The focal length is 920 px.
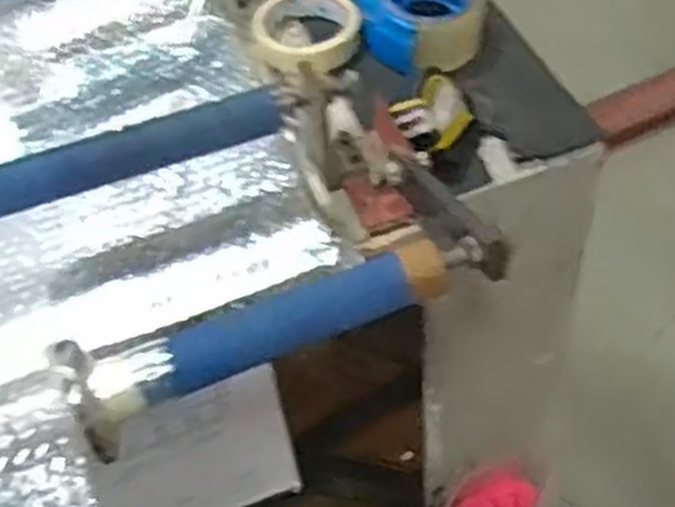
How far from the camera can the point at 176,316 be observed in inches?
27.33

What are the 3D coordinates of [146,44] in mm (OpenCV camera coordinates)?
(-171, -189, 861)

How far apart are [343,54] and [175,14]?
16.3 centimetres

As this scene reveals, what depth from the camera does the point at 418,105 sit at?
72.2 centimetres

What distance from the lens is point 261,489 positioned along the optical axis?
92.2 cm

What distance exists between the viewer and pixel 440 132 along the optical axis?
0.728 meters

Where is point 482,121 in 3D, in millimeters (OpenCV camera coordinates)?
(124, -110, 771)

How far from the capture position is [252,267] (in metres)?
0.706

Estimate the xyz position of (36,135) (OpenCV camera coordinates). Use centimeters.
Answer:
(-25.5, -9.9, 80.7)

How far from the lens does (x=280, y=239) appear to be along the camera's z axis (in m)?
0.717

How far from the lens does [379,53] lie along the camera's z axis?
0.852 meters

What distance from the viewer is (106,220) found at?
0.741 m

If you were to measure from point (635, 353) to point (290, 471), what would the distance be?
2.371ft

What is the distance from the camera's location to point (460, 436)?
3.504ft
